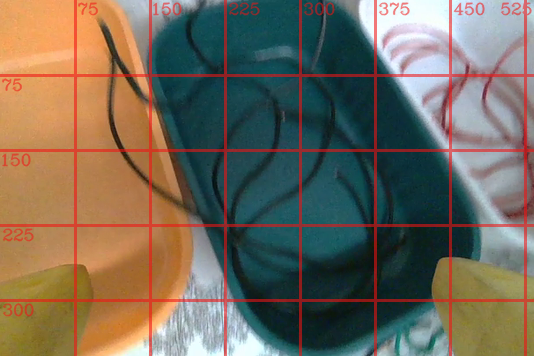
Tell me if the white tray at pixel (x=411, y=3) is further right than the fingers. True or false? true
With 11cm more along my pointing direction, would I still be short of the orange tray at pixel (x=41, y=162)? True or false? true
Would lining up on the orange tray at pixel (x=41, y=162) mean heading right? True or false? false
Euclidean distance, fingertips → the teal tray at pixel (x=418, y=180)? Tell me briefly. About 19.6cm.
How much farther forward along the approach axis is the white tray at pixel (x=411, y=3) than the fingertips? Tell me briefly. About 29.3cm.
